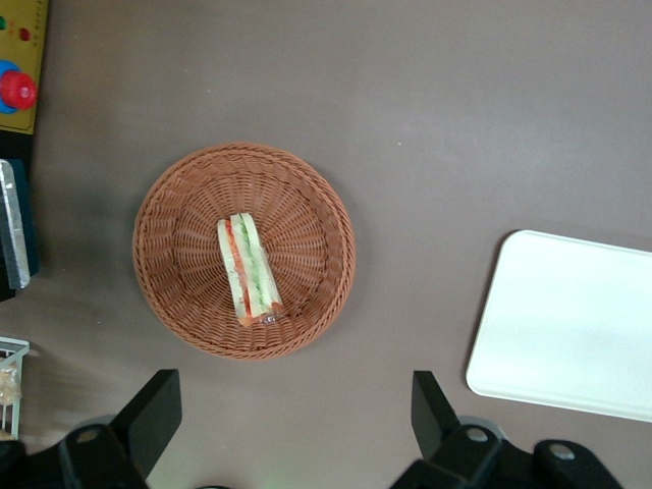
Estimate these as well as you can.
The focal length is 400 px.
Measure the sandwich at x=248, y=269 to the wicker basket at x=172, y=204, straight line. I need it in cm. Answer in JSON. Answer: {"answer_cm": 14.7}
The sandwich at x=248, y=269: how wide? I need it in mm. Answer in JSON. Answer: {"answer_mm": 51}
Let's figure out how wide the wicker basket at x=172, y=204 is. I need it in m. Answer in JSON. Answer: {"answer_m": 0.291}
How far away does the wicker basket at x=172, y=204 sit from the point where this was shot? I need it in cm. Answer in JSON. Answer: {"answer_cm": 53.3}
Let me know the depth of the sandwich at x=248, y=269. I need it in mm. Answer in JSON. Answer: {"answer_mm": 489}
